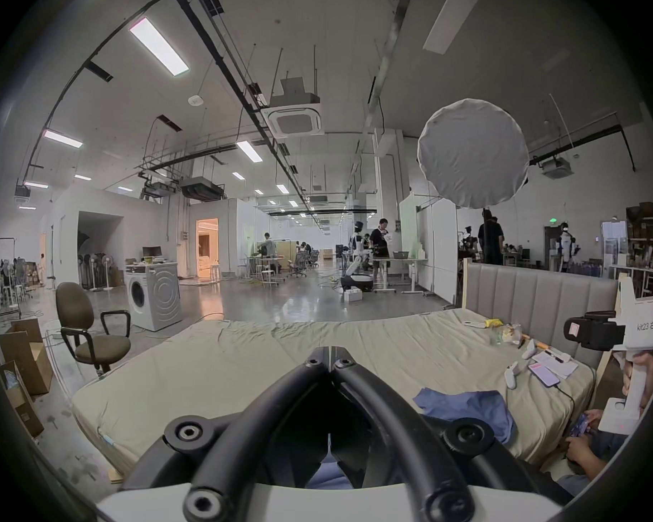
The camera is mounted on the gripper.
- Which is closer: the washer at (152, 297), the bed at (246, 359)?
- the bed
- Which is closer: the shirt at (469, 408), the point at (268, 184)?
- the shirt at (469, 408)
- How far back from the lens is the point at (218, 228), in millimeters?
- about 6893 millimeters
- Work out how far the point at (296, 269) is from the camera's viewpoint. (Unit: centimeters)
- about 685.1 centimeters
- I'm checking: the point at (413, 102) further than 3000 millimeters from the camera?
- yes
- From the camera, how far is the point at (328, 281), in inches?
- about 234.7 inches
